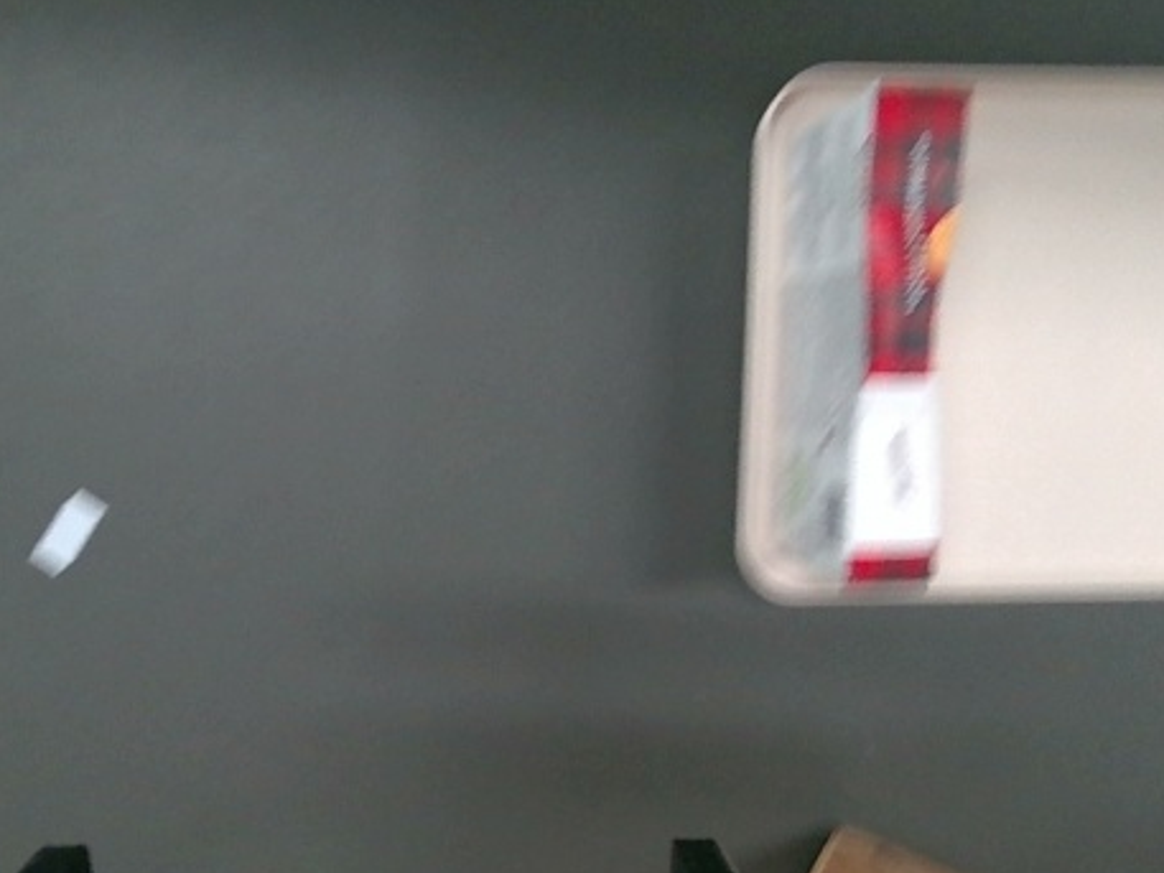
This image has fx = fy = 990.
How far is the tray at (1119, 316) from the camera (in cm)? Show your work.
Physical size ≈ 27.5 cm
Edge pixels: (994, 69), (994, 599)
Apparent size = 599 - 69 = 530 px
Distance = focal length * physical size / apparent size = 990 * 27.5 / 530 = 51.4 cm
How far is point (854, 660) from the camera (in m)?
0.54
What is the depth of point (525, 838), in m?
0.55
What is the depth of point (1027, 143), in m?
0.50
